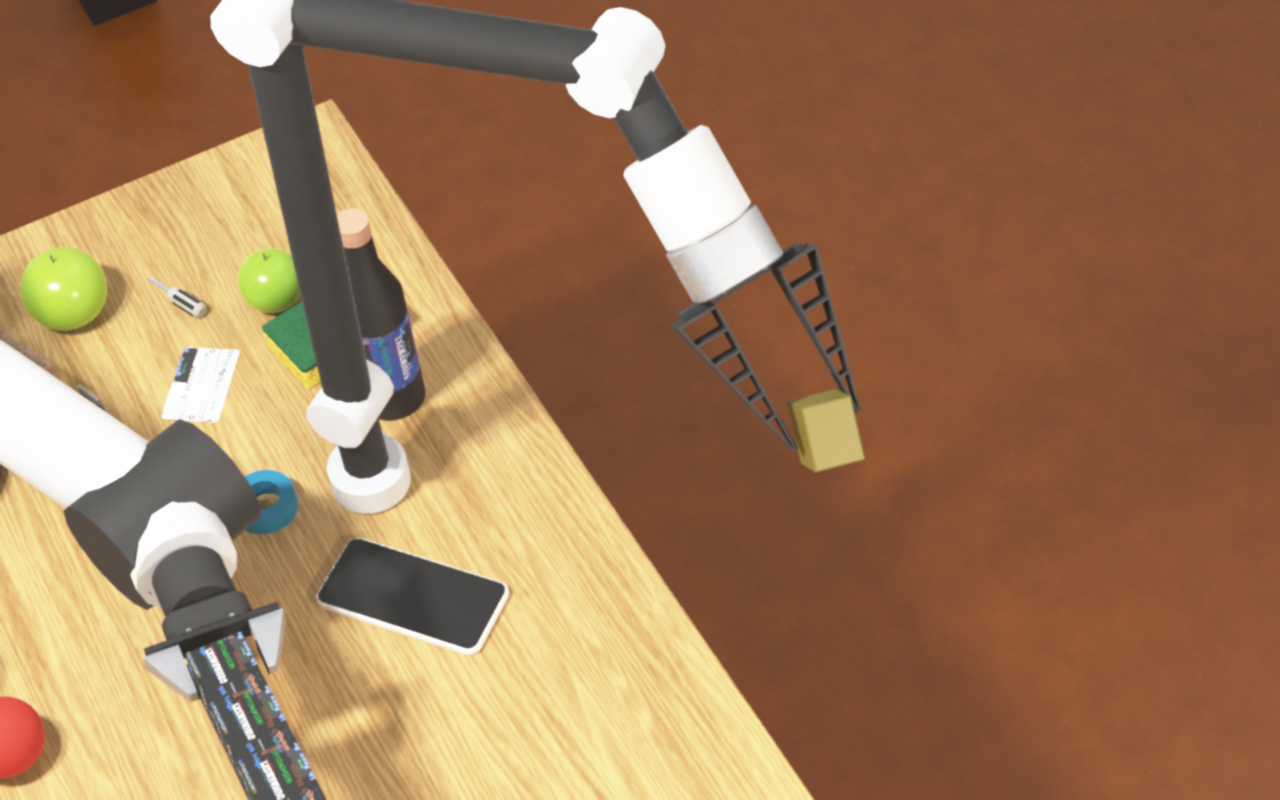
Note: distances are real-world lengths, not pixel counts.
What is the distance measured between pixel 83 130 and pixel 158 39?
220 millimetres

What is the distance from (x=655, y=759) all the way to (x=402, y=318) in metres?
0.450

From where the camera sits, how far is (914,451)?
9.583 ft

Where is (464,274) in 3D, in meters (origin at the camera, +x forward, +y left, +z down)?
(3.176, 0.251, -0.179)

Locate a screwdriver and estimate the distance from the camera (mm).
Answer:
[182,299], 2114 mm

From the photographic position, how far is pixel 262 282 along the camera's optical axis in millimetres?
2074

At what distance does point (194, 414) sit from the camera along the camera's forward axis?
204.3cm

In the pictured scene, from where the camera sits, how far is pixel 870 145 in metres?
3.285

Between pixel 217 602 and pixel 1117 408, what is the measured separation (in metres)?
1.578

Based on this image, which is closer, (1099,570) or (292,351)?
(292,351)

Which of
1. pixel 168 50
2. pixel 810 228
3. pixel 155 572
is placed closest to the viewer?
pixel 155 572

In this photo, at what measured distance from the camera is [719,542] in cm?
285.0

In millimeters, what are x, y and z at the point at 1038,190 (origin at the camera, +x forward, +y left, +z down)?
(3204, -574, -302)

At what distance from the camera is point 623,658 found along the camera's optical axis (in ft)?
6.053

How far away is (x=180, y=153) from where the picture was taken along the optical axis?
3375 mm

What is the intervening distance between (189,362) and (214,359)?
0.024 m

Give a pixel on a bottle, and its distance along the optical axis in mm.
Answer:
[382,316], 1918 mm

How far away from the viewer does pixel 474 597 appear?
188.4cm

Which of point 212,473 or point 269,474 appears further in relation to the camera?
point 269,474
